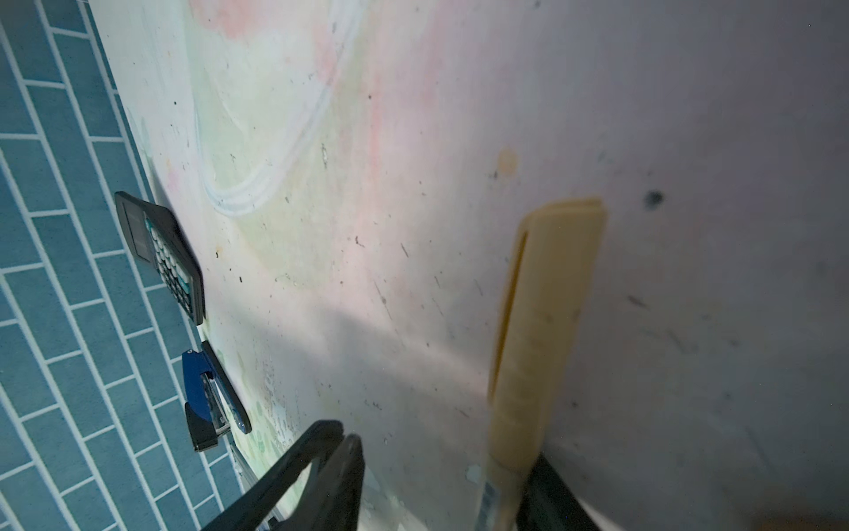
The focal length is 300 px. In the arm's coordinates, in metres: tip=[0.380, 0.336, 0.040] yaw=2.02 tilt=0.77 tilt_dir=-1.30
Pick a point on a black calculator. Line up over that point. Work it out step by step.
Black calculator: at (154, 238)
Going straight down, the gripper lands at: (468, 412)
Gap right in the picture ≈ -0.447 m
Gap up in the picture ≈ -0.002 m
Picture right, in the arm's axes = (cos(yaw), sin(yaw)) = (cos(2.02), sin(2.02)) = (-0.434, 0.901)
Picture up, in the arm's axes = (-sin(yaw), cos(yaw)) = (-0.901, -0.434)
Move = gap right × picture right + gap up × picture up = -0.447 × (-0.434, 0.901) + (-0.002) × (-0.901, -0.434) = (0.196, -0.402) m
New position = tip + move = (0.380, 0.336) + (0.196, -0.402) = (0.576, -0.066) m
Length of the move = √(0.196² + (-0.402)²) = 0.447 m
Lined up before the move (within 0.02 m)? 0.447 ≥ 0.02, so no
